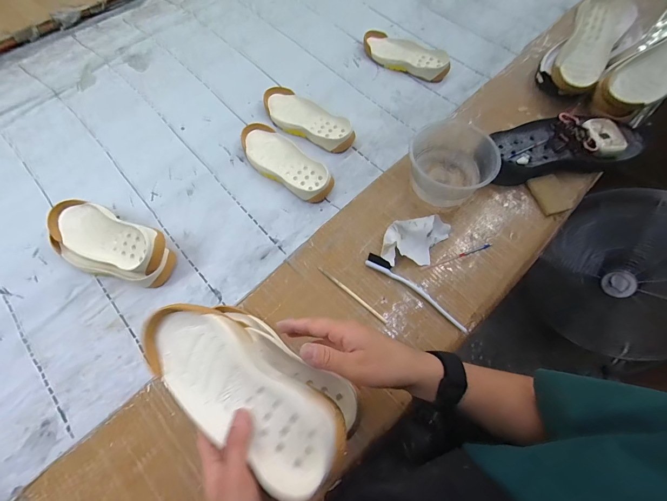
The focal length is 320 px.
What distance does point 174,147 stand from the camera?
62.8 cm

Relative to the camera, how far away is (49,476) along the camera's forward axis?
0.37 m

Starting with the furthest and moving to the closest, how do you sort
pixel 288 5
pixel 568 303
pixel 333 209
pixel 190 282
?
pixel 568 303
pixel 288 5
pixel 333 209
pixel 190 282

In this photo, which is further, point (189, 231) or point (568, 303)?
point (568, 303)

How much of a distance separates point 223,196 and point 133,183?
171mm

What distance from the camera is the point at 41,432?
42.2cm

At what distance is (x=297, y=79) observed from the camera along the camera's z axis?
0.73 metres

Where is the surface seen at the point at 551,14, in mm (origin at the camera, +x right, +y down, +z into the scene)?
(560, -606, 831)

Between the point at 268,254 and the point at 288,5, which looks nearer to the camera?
the point at 268,254

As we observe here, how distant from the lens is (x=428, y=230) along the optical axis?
1.606 ft

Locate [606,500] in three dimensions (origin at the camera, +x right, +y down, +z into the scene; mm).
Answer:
(141, 129, 166)

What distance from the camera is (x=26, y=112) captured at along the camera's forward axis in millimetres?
664

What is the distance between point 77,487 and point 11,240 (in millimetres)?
419

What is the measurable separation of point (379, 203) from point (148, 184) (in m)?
0.42

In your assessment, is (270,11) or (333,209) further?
(270,11)

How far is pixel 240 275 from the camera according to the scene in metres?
0.52

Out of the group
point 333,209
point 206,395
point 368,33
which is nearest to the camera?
point 206,395

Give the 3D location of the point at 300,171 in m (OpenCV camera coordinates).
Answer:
(-0.060, -0.145, 0.590)

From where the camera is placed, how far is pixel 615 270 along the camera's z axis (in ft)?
2.94

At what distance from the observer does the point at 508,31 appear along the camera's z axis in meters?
0.83

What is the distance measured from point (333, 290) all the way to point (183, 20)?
0.82m

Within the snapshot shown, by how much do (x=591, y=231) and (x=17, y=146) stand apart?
4.671 feet

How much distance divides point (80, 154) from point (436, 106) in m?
0.73
